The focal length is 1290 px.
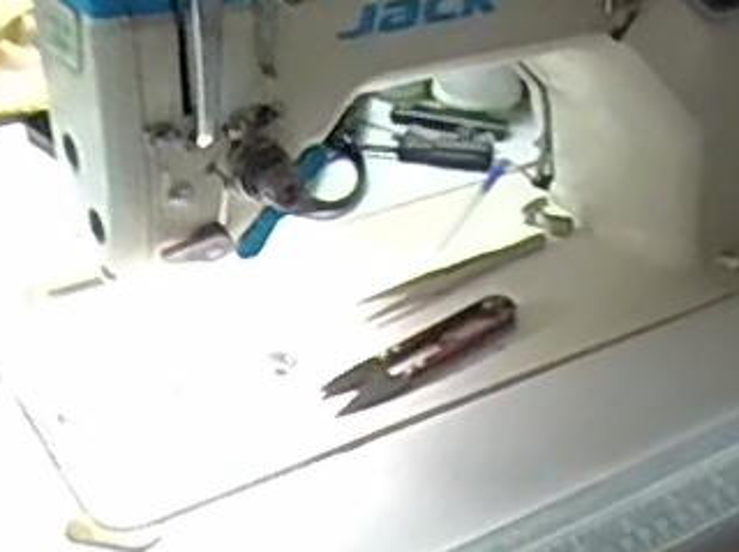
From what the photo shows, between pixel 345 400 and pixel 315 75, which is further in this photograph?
pixel 345 400

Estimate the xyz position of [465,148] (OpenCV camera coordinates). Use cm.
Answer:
(6.1, -8.1, 81.5)

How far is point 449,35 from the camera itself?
22.00 inches

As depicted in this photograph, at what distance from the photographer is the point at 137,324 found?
665 mm

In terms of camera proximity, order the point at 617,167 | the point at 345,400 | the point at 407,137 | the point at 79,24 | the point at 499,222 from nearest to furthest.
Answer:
the point at 79,24 < the point at 345,400 < the point at 617,167 < the point at 499,222 < the point at 407,137

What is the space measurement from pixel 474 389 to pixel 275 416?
9.3 centimetres

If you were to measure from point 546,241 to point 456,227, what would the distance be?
0.077 metres

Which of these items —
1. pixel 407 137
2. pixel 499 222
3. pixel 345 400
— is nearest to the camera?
pixel 345 400

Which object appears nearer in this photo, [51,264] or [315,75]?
[315,75]

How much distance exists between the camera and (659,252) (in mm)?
697

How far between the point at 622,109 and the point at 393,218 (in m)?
0.188

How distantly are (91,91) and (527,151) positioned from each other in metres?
0.384

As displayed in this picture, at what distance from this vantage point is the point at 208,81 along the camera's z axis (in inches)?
19.26

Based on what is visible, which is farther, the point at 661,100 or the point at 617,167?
the point at 617,167

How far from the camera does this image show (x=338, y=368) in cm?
62.0

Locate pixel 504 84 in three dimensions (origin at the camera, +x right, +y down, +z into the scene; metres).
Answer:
(0.088, -0.125, 0.832)

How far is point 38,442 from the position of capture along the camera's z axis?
22.87 inches

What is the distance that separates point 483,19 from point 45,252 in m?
0.324

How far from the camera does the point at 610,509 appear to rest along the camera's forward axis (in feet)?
1.784

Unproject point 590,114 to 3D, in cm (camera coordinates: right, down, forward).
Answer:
(11.5, -8.5, 66.8)

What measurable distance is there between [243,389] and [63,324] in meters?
0.110

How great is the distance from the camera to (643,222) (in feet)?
2.285

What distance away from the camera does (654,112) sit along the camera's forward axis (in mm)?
624
